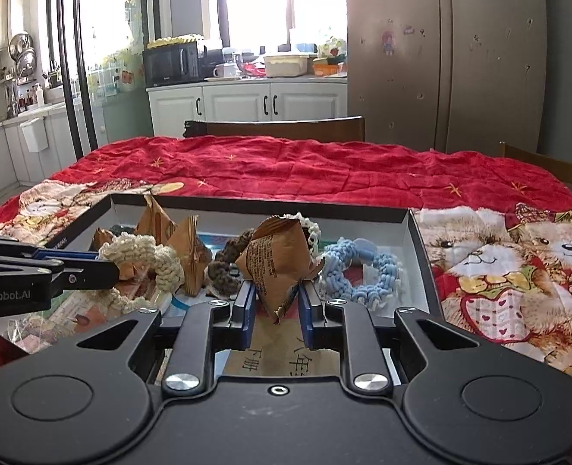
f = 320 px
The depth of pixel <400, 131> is 1.250m.
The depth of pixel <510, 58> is 0.938m.
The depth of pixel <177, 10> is 1.889m.
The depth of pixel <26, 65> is 2.386m.
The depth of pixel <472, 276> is 0.243m.
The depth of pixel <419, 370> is 0.064m.
